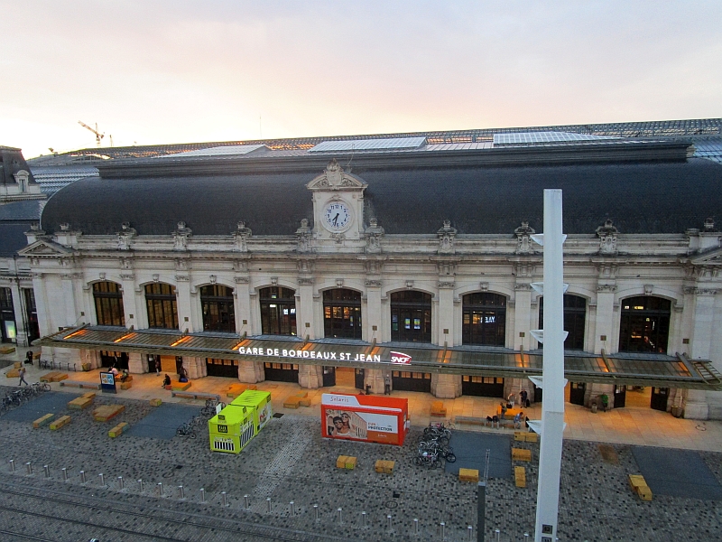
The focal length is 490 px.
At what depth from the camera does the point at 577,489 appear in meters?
28.8

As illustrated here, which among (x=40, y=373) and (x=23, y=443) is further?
(x=40, y=373)

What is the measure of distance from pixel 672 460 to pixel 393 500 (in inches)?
732

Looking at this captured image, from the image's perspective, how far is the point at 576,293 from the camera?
38.8 m

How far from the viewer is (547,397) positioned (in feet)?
54.1

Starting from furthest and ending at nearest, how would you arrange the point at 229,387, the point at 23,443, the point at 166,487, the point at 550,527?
the point at 229,387 > the point at 23,443 > the point at 166,487 > the point at 550,527

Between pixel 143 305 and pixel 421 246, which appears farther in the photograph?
pixel 143 305

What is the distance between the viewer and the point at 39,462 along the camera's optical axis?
110ft

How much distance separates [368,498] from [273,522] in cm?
559

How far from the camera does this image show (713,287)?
3559 centimetres

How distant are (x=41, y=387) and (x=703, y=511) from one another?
5190 cm

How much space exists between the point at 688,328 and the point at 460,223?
18746 millimetres

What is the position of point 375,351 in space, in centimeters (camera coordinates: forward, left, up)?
(4103, -124, -675)

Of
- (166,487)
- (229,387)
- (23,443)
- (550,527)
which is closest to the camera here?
(550,527)

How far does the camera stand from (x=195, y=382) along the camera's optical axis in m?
47.0

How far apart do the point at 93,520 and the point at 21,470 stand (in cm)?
941

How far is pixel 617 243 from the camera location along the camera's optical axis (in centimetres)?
3709

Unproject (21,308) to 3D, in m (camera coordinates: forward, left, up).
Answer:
(58.59, 40.53, -4.47)

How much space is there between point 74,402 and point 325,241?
83.0 feet

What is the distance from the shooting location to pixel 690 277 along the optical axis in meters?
36.2

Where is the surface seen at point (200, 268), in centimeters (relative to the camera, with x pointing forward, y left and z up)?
(4606, 1502, 21)

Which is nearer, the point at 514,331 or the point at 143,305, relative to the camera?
the point at 514,331

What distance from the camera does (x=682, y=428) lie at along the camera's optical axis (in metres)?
35.9
